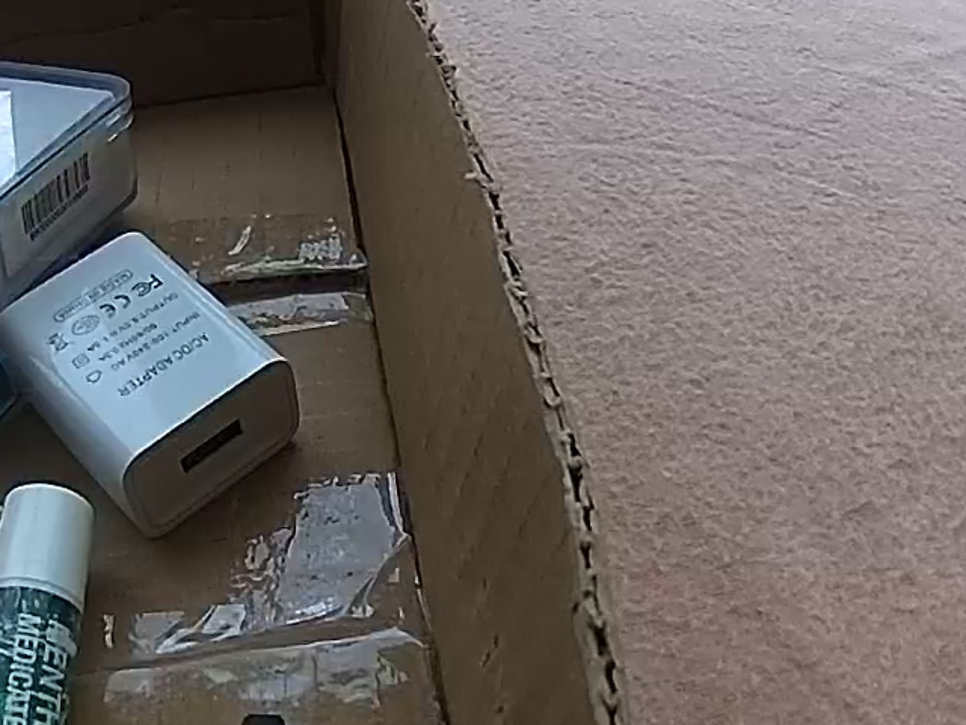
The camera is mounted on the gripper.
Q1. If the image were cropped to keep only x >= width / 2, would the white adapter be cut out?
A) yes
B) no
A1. A

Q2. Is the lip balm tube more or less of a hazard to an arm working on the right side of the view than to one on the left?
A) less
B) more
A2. A

